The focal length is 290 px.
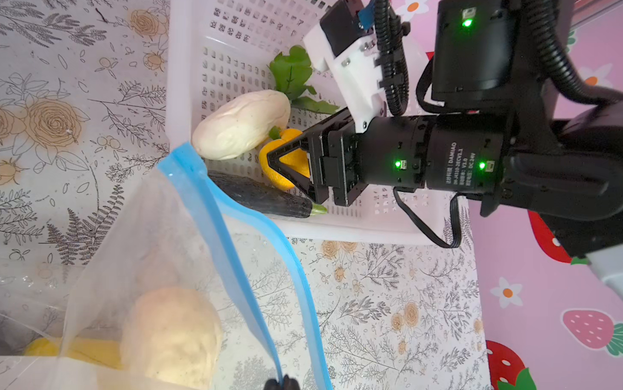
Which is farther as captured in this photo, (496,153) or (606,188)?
(496,153)

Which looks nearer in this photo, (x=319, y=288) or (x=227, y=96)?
(x=227, y=96)

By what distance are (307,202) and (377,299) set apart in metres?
0.204

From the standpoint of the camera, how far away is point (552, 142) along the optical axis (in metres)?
0.189

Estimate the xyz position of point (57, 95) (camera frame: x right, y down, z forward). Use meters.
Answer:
(-0.233, -0.085, 0.251)

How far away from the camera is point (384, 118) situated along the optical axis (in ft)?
0.879

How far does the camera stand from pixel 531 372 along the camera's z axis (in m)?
0.615

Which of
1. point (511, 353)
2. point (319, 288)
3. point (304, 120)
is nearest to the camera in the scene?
point (319, 288)

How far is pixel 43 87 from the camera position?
246 mm

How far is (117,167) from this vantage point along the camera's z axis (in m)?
0.268

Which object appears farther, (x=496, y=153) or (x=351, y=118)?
(x=351, y=118)

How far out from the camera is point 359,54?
253 mm

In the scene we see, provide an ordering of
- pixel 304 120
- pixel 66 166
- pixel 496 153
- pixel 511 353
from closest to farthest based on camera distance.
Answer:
pixel 496 153
pixel 66 166
pixel 304 120
pixel 511 353

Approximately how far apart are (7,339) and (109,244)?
0.322 feet

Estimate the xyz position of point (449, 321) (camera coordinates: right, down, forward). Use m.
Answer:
(0.261, 0.230, 0.559)

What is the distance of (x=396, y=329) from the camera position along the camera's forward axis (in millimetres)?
465

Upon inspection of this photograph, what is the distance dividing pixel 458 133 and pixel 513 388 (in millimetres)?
684

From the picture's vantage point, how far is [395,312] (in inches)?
18.55

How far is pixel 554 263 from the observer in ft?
2.002

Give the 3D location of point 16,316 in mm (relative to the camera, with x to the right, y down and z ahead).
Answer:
(-238, 91, 198)

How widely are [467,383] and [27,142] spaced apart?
74.7 centimetres

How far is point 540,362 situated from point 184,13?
0.820 metres

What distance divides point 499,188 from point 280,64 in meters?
0.296
